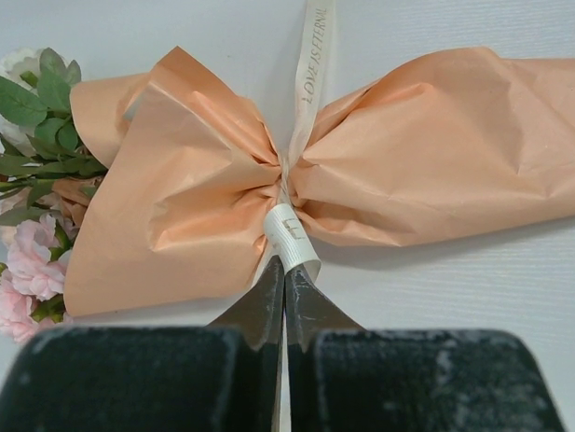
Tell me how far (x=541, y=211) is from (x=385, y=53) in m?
0.169

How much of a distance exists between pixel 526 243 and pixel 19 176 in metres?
0.390

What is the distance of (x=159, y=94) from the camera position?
0.652 ft

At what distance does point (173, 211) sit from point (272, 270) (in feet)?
0.369

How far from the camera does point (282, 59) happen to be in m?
0.321

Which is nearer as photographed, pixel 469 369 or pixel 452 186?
pixel 469 369

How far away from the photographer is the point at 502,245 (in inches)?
9.96

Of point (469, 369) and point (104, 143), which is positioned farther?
point (104, 143)

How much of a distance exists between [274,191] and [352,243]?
6.5 cm

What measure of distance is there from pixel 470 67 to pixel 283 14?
0.172m

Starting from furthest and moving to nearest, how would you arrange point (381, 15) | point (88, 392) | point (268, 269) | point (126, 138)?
point (381, 15) → point (126, 138) → point (268, 269) → point (88, 392)

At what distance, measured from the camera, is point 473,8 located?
0.924 ft

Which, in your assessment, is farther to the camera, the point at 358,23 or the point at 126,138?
the point at 358,23

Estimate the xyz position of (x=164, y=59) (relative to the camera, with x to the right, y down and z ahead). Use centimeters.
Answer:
(-8.0, -10.2, 23.5)

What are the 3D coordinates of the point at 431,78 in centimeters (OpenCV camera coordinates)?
(10.4, -9.9, 26.0)

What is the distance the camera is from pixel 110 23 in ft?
1.261

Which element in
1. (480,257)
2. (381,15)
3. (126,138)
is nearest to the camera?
(126,138)

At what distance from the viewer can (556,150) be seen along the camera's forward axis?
0.221 metres

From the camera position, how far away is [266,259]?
0.816ft

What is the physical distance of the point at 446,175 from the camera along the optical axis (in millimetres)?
227

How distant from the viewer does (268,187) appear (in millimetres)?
257

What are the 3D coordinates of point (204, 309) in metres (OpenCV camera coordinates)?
(-0.070, 0.078, 0.306)

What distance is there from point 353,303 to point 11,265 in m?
0.260
